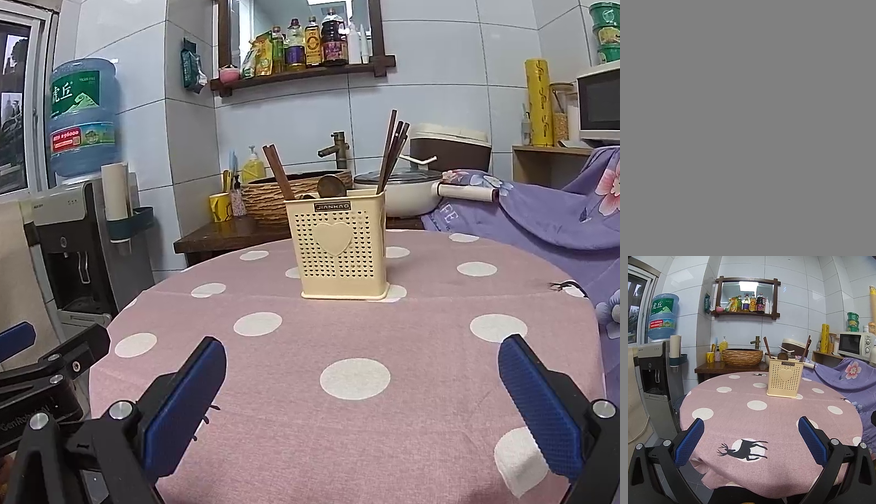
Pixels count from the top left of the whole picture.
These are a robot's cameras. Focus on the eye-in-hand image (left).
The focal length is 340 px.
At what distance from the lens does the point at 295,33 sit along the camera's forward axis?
1.169 m

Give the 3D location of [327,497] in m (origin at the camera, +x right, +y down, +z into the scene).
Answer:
(0.005, 0.171, 0.191)

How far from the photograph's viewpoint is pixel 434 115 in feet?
4.065

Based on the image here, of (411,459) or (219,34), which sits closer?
(411,459)

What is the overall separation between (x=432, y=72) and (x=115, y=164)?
122.0 centimetres

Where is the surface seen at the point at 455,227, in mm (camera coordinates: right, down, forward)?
(406, -70, 890)

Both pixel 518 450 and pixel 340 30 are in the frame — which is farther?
pixel 340 30

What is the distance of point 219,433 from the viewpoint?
26.6cm

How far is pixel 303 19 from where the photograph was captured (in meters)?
1.213

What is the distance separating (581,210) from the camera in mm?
661

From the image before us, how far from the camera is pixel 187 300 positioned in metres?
0.578

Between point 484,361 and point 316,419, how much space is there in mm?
180

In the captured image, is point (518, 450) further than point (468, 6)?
No

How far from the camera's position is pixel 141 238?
1.117 m

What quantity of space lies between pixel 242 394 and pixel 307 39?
1.284 m

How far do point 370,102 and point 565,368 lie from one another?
4.100ft

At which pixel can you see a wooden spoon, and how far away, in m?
(331, 185), 0.506 m

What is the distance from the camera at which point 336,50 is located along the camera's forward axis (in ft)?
3.655
